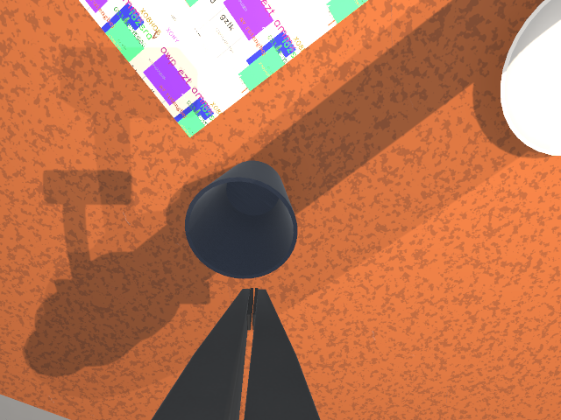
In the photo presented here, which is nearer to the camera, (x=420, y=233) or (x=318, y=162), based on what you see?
(x=318, y=162)

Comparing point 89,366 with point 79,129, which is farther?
point 89,366

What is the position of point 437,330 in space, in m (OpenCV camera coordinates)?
(0.174, 0.133, 0.386)

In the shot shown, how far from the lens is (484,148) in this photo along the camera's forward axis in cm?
30.6

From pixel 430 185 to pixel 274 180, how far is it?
0.153m

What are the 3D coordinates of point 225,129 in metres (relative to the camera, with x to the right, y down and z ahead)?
(-0.048, -0.070, 0.306)

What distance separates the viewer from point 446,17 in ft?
0.880

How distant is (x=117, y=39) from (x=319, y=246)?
0.252 metres

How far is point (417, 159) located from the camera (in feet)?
1.023

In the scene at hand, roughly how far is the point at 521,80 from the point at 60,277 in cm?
47.2

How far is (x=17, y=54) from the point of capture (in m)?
0.287

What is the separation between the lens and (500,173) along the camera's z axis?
0.315 metres

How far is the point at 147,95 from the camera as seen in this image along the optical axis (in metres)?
0.297

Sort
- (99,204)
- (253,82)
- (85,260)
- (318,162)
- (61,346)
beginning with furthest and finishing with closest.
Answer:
(61,346) → (85,260) → (99,204) → (318,162) → (253,82)

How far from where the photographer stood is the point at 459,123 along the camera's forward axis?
0.299 meters

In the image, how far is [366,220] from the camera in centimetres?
33.6

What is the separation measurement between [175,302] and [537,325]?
39.4 cm
